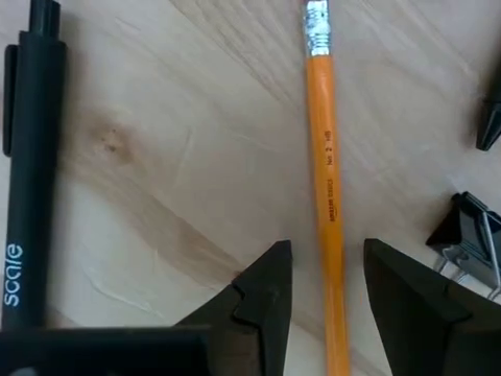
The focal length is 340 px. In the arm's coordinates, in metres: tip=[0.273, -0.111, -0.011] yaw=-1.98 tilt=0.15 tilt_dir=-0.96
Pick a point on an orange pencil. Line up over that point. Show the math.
Orange pencil: at (325, 188)
Spot straight below the gripper: (325, 250)
Gap right in the picture ≈ -0.002 m
Gap up in the picture ≈ 0.021 m
Picture right, in the arm's axes = (cos(yaw), sin(yaw)) = (cos(-1.98), sin(-1.98)) = (-0.398, -0.917)
Picture up, in the arm's axes = (-sin(yaw), cos(yaw)) = (0.917, -0.398)
Move = gap right × picture right + gap up × picture up = -0.002 × (-0.398, -0.917) + 0.021 × (0.917, -0.398) = (0.020, -0.007) m
Target = tip + move = (0.273, -0.111) + (0.020, -0.007) = (0.293, -0.118) m
Length of the move = √(0.020² + (-0.007)²) = 0.021 m
Lined up already (within 0.02 m)? 0.021 ≥ 0.02, so no
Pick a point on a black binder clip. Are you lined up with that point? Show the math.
Black binder clip: at (483, 251)
Spot straight below the gripper: (325, 250)
Gap right in the picture ≈ 0.045 m
Gap up in the picture ≈ 0.003 m
Picture right, in the arm's axes = (cos(yaw), sin(yaw)) = (cos(-1.98), sin(-1.98)) = (-0.398, -0.917)
Picture up, in the arm's axes = (-sin(yaw), cos(yaw)) = (0.917, -0.398)
Move = gap right × picture right + gap up × picture up = 0.045 × (-0.398, -0.917) + 0.003 × (0.917, -0.398) = (-0.015, -0.042) m
Target = tip + move = (0.273, -0.111) + (-0.015, -0.042) = (0.258, -0.153) m
Length of the move = √((-0.015)² + (-0.042)²) = 0.045 m
Lined up (within 0.02 m)? 0.045 ≥ 0.02, so no
